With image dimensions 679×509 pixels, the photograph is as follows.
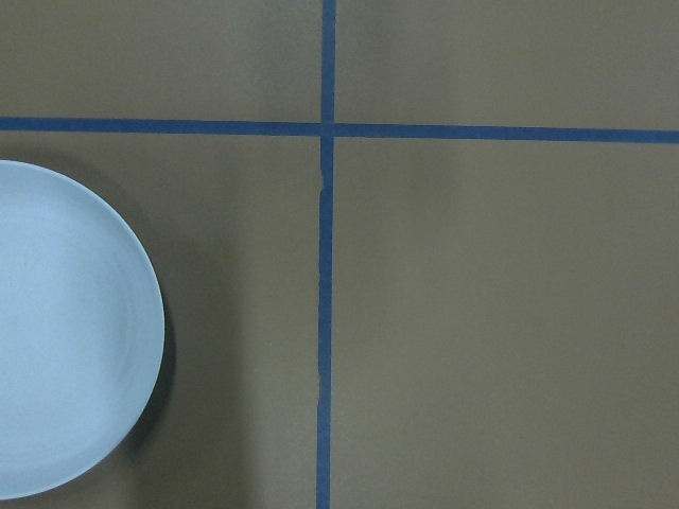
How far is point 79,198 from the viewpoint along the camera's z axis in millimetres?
342

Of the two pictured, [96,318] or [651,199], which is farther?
[651,199]

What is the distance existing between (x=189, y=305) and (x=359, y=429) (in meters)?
0.158

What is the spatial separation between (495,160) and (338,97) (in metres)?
0.130

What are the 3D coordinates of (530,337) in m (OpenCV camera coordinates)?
(0.147, 0.066, 0.378)

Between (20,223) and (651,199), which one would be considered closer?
(20,223)

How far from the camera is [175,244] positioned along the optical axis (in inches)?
14.31

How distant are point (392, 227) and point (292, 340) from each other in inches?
4.49

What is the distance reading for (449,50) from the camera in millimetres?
375

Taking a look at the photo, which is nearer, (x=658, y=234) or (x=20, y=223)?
(x=20, y=223)

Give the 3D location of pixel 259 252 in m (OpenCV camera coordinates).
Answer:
(-0.061, 0.000, 0.367)

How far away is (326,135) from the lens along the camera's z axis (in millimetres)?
370

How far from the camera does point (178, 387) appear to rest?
0.365 meters

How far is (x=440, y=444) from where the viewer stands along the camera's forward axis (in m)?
0.375

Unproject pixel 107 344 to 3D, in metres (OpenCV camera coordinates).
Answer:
(-0.170, 0.067, 0.359)

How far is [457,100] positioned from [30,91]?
317 millimetres

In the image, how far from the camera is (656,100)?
383mm

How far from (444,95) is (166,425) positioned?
0.325 meters

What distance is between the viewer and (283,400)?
0.368m

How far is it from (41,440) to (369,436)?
0.239 meters

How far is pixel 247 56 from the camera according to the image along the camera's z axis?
36.6 cm
